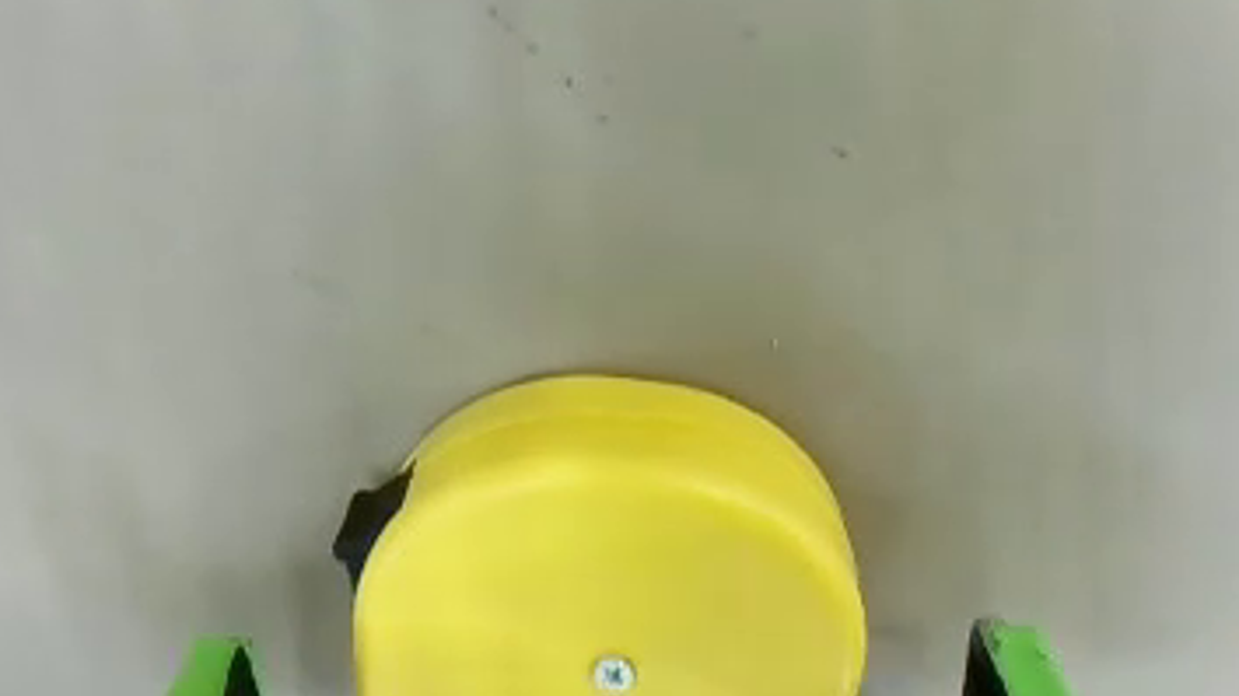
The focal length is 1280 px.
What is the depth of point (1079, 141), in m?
0.131
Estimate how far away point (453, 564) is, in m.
0.128
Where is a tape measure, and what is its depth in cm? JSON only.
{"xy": [614, 613], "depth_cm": 13.0}
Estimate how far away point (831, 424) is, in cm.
14.5
